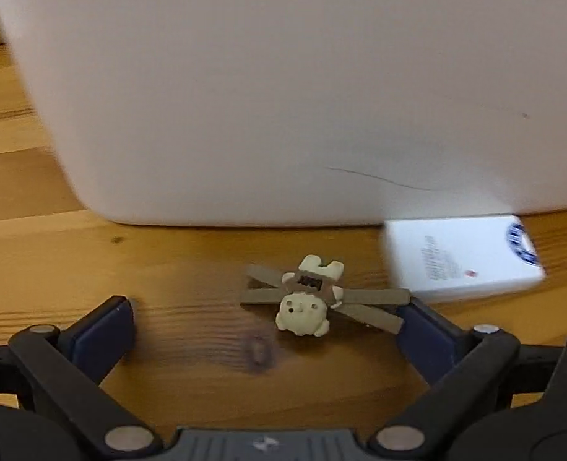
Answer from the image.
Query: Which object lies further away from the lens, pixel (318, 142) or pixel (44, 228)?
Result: Pixel (44, 228).
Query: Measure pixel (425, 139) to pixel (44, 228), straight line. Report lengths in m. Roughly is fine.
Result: 0.16 metres.
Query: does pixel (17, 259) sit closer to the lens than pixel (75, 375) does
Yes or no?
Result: No.
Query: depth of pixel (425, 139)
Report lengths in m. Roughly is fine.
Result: 0.14 metres.
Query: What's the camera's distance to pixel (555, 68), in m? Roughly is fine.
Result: 0.11 metres.
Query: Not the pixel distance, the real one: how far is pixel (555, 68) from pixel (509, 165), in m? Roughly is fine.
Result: 0.04 metres.
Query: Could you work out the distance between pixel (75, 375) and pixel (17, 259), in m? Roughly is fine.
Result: 0.12 metres.
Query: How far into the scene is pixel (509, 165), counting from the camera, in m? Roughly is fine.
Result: 0.15 metres.
